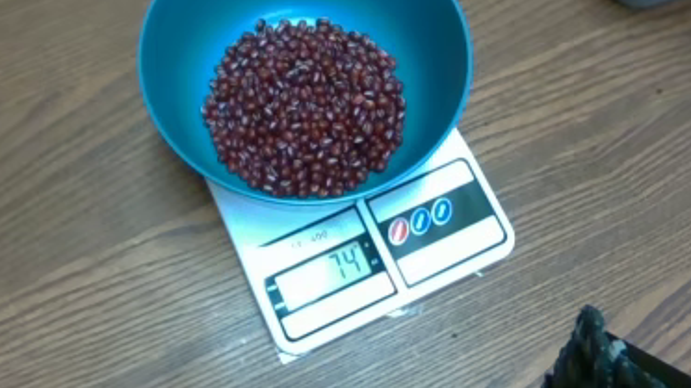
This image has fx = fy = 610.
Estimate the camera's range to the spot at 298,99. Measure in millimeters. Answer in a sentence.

That's 336 mm.

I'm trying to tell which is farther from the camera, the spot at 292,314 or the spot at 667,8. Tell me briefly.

Looks like the spot at 667,8.

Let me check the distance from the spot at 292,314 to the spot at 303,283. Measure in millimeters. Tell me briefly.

approx 18 mm

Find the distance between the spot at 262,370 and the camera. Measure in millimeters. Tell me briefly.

Approximately 345 mm.

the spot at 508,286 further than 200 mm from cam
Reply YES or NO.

YES

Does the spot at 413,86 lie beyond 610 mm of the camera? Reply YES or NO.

NO

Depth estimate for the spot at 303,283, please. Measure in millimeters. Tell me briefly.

Roughly 346 mm.

